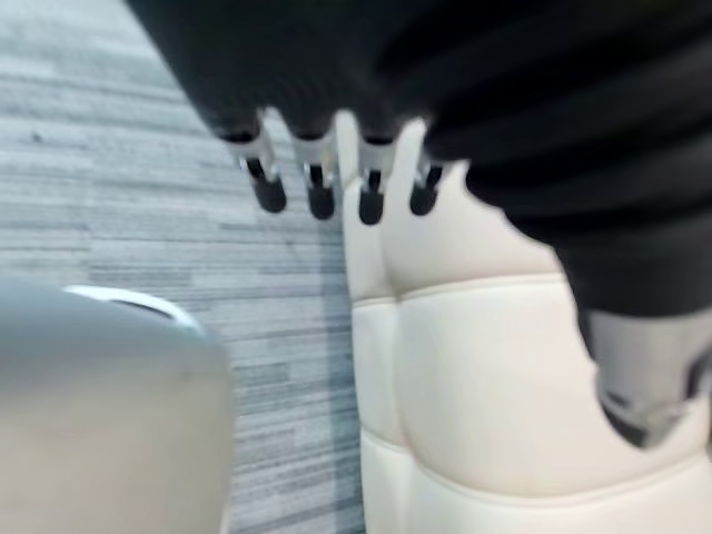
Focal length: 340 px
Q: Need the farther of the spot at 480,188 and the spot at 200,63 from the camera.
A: the spot at 480,188
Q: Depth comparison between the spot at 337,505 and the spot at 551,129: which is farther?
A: the spot at 337,505
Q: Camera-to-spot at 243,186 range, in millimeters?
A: 573 millimeters
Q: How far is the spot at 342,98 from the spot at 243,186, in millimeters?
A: 550 millimeters
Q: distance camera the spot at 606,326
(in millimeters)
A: 112 millimeters
